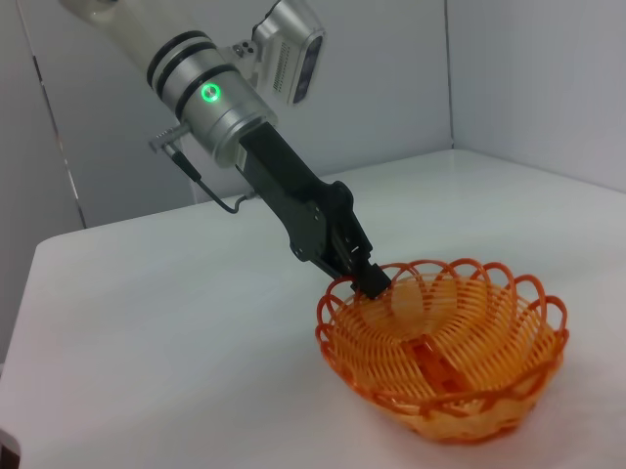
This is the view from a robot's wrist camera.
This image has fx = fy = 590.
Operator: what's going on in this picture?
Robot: a robot arm with a black gripper is reaching to the rim of an orange woven basket on a white table, with a reddish-orange object lying inside the basket.
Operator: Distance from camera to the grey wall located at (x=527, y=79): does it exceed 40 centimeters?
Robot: yes
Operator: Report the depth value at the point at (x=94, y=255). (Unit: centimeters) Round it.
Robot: 66 centimeters
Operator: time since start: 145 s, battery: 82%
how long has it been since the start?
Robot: 145 s
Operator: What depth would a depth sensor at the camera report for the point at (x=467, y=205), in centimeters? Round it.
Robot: 65 centimeters
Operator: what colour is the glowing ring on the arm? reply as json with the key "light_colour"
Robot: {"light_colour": "green"}
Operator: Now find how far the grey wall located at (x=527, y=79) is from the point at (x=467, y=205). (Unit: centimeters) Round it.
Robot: 20 centimeters
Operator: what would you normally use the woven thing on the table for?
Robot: holding fruit, bread or small items
